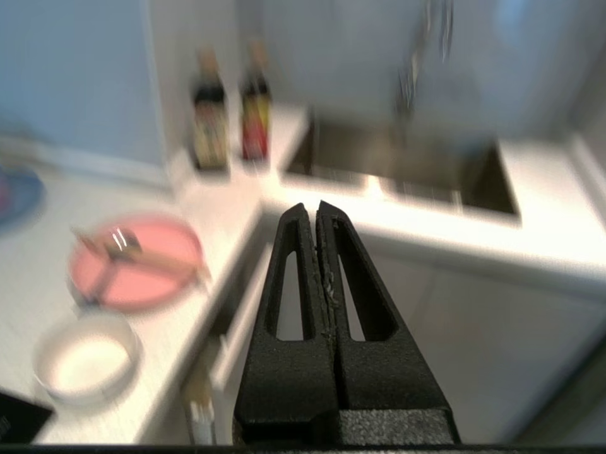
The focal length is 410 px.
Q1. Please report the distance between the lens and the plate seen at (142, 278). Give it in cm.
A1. The plate seen at (142, 278) sits about 61.5 cm away.

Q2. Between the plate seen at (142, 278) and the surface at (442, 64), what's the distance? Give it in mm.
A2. Approximately 948 mm.

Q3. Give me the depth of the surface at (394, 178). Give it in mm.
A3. Maybe 1201 mm.

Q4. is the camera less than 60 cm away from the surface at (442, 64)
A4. No

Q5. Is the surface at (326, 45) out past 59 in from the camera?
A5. No

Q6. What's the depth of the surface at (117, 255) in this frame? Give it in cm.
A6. Estimated at 63.6 cm.

